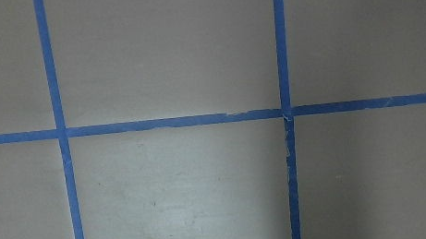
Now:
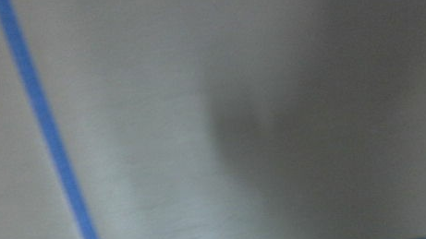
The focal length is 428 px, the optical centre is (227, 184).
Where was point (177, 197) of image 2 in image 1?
[110, 77]
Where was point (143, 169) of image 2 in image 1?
[92, 58]
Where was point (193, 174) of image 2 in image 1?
[120, 64]
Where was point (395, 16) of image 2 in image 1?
out of view
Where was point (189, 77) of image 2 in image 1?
[122, 8]
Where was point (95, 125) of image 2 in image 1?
[68, 30]
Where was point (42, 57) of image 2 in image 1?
out of view
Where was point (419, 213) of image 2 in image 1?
[244, 98]
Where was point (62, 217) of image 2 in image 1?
[42, 84]
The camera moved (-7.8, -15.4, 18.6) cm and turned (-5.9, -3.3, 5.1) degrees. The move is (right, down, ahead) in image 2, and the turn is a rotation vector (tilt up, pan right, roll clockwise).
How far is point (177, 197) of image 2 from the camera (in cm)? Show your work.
In image 1: (110, 77)
Lens distortion: small
With the camera's turn undone = (110, 77) rotated by (5.9, 3.3, -5.1) degrees = (122, 41)
Disparity in y = 41 - 197 = -156 px
Pixels from centre = 41 - 184 = -143 px
Depth = (focal length · move down - pixels from centre · move ahead) / disparity = (428 · (-15.4) - (-143) · 18.6) / (-156) = (-6591.2 - (-2659.8)) / (-156) = -3931.4 / (-156) = 25.2 cm
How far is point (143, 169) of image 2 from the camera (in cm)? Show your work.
In image 1: (92, 58)
Lens distortion: small
With the camera's turn undone = (92, 58) rotated by (5.9, 3.3, -5.1) degrees = (102, 23)
Disparity in y = 23 - 169 = -146 px
Pixels from centre = 23 - 184 = -161 px
Depth = (focal length · move down - pixels from centre · move ahead) / disparity = (428 · (-15.4) - (-161) · 18.6) / (-146) = (-6591.2 - (-2994.6)) / (-146) = -3596.6 / (-146) = 24.6 cm
